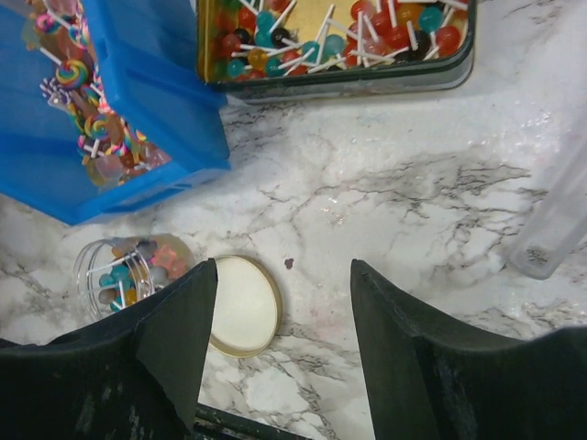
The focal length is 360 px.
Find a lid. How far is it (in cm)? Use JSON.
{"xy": [248, 309], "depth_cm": 29.9}
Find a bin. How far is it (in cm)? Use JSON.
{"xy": [143, 38], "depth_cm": 22.9}
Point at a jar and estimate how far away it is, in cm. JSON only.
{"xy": [119, 272], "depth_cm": 30.2}
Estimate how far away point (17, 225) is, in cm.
43.7
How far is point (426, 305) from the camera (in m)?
0.096
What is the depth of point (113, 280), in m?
0.303
